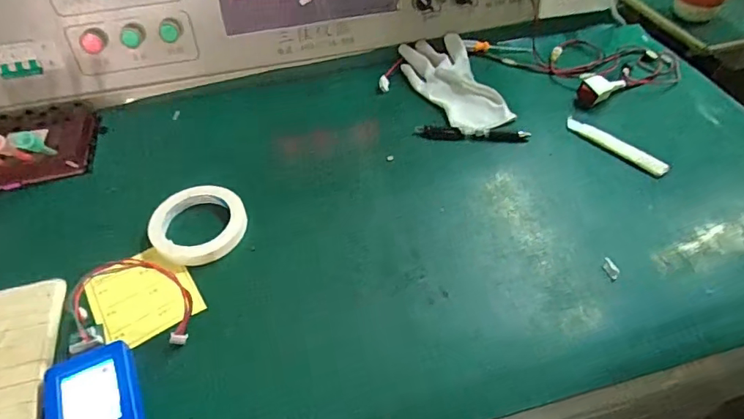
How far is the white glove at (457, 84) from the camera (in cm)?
71.6
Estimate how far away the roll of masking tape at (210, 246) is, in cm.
55.8
